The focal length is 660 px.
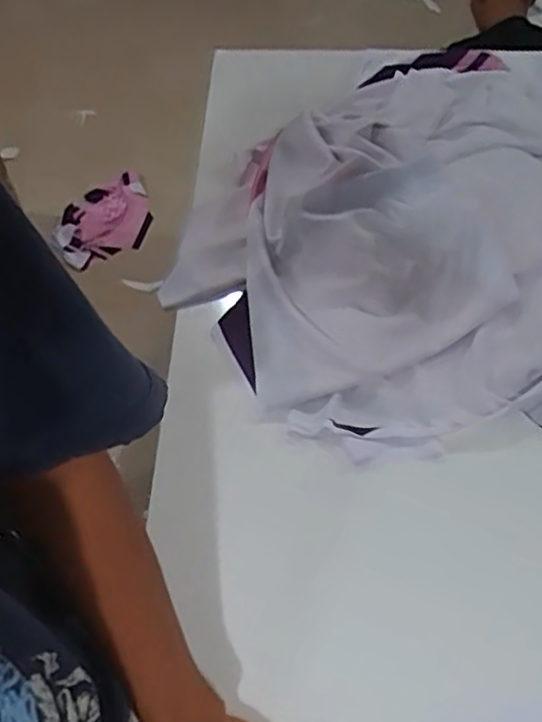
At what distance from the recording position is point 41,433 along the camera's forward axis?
36.8 centimetres

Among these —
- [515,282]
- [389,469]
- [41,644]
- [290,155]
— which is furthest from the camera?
[290,155]

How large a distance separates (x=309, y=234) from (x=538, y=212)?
27.6cm

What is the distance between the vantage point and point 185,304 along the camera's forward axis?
0.806 m

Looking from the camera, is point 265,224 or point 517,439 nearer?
point 517,439

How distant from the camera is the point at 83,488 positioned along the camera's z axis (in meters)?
0.434

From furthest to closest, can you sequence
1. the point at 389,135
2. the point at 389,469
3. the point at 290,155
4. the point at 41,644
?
the point at 290,155 > the point at 389,135 > the point at 389,469 > the point at 41,644

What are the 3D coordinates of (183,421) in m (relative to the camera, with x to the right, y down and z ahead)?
(-0.091, 0.064, 0.699)

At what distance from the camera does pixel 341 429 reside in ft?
2.182

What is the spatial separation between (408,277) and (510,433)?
0.691 feet

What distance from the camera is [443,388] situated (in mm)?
684

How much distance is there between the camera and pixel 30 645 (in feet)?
1.230

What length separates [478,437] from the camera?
2.149 feet

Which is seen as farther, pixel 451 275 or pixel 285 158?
pixel 285 158

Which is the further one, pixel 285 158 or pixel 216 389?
pixel 285 158

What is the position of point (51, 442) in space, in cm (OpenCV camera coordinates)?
(-12.1, 4.6, 37.3)

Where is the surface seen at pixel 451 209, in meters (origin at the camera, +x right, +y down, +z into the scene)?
(0.205, -0.171, 0.748)

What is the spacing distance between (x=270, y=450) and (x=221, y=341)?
0.169 meters

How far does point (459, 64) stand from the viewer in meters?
1.110

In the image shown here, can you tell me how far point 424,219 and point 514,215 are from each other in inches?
4.93

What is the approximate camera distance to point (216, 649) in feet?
1.787

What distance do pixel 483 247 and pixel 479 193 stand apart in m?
0.090

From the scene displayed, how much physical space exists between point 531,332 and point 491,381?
72 millimetres
